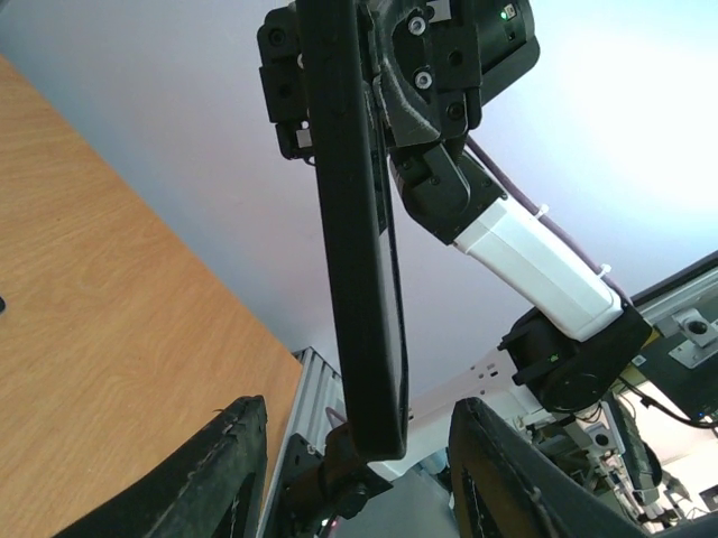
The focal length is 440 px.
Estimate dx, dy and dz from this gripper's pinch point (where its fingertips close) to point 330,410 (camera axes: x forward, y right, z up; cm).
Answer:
(64.9, -4.3, -21.3)

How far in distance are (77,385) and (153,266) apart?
220mm

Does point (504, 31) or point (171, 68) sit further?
point (171, 68)

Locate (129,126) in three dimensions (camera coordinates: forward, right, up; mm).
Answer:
(678, -351, 217)

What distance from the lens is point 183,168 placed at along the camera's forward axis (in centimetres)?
70.2

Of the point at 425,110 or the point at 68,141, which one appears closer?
the point at 425,110

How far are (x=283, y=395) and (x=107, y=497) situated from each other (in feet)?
1.035

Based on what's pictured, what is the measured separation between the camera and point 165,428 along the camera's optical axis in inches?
18.85

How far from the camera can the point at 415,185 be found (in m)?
0.295

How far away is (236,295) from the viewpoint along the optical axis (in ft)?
2.586

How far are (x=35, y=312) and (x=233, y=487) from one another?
0.463m

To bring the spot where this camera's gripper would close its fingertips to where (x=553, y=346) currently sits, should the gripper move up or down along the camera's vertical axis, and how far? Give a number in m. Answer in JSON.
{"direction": "down", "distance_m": 0.043}

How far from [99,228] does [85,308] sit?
13.6 cm

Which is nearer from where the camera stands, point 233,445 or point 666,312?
point 233,445

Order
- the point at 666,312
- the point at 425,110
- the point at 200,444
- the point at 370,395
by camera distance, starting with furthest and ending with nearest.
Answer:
the point at 666,312 > the point at 425,110 > the point at 370,395 > the point at 200,444

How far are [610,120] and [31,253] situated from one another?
2.541 ft

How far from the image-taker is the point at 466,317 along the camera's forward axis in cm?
79.7

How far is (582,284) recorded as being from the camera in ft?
1.198

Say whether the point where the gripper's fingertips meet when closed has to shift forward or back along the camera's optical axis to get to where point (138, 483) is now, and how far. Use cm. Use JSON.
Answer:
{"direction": "back", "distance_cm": 3.6}

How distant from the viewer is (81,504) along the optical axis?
36.9 centimetres

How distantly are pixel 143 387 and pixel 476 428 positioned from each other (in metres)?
0.493

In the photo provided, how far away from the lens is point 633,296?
2.513ft

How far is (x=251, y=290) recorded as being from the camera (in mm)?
786

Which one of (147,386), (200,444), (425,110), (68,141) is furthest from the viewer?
(68,141)

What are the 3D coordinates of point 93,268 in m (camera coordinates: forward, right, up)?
(0.523, -0.314, -0.003)

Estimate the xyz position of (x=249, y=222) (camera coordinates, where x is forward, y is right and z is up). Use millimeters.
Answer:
(735, -177, 72)

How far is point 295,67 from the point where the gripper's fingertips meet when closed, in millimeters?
170
